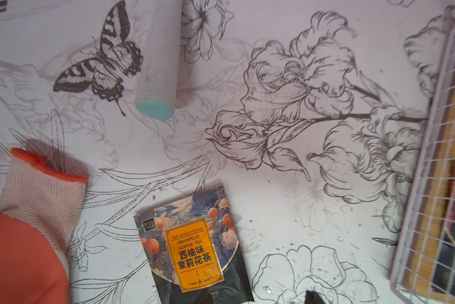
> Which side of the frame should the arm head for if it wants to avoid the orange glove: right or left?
right
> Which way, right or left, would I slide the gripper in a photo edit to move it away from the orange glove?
right
